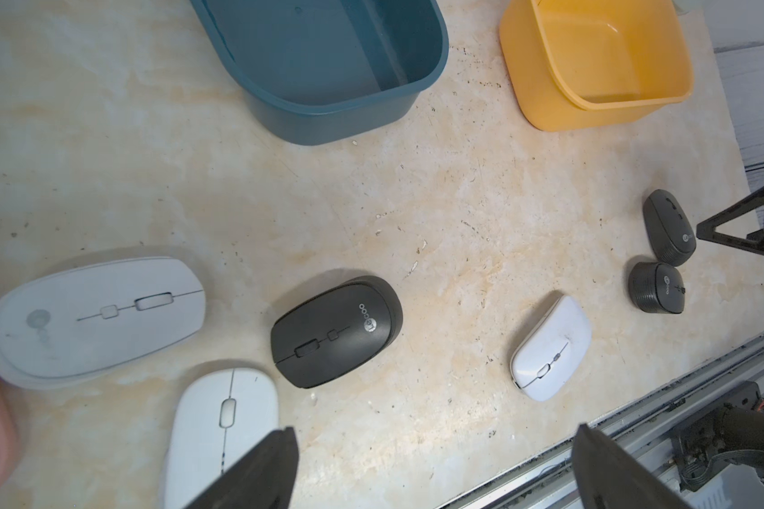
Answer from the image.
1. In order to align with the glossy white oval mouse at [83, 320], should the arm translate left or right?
left
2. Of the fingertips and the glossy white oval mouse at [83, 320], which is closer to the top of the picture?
the glossy white oval mouse at [83, 320]
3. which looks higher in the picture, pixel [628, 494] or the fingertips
the fingertips
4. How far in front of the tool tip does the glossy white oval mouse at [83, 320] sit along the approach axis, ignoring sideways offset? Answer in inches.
2.8 in
